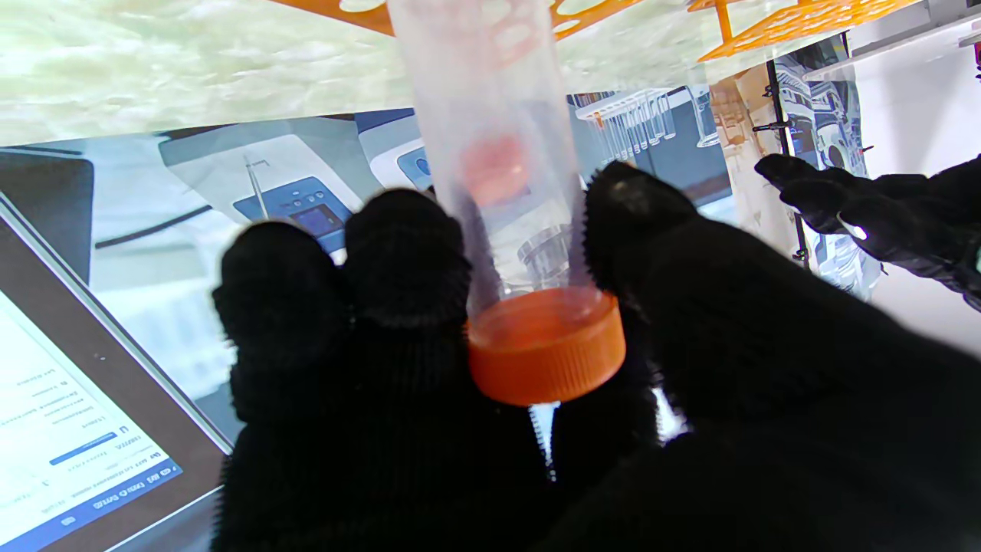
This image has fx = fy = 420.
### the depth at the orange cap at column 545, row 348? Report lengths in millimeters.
92 mm

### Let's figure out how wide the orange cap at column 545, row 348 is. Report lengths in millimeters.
25 mm

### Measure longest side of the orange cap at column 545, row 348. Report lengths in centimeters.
3.6 cm

